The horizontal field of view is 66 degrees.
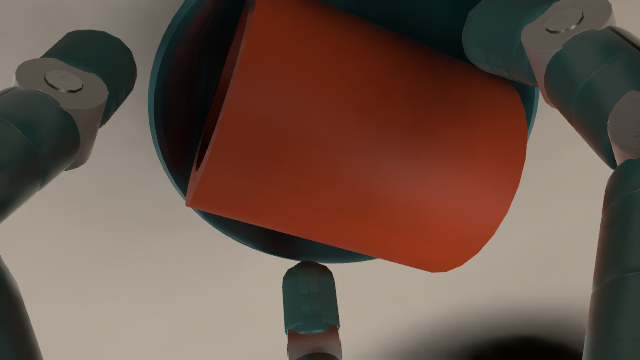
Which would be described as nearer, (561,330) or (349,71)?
(349,71)

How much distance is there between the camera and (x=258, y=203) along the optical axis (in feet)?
0.41

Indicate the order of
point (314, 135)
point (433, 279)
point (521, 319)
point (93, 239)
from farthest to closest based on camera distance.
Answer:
point (521, 319) → point (433, 279) → point (93, 239) → point (314, 135)

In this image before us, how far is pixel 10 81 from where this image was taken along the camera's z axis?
0.19m

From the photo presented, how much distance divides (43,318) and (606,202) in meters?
0.30

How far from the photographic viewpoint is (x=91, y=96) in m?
0.10

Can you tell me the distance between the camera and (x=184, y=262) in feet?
0.85

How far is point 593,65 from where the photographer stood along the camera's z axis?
82mm

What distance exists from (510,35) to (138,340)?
0.28 metres

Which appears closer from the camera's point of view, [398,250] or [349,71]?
[349,71]

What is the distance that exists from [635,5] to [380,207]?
0.457 ft

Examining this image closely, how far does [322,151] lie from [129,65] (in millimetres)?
49

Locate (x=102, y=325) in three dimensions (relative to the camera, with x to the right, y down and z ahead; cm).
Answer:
(-12.7, 8.5, 28.7)

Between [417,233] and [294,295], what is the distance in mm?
49

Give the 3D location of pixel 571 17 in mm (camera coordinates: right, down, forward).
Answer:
(47, -31, 93)

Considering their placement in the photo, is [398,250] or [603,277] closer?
[603,277]

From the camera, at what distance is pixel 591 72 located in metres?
0.08

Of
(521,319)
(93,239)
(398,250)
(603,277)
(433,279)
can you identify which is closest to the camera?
(603,277)

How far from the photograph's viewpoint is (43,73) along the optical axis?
0.306 feet

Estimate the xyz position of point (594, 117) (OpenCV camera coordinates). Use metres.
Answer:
(0.044, -0.010, 0.079)

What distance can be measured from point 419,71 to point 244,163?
2.03 inches

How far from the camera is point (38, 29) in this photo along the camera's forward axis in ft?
0.59

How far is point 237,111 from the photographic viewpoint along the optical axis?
0.363ft
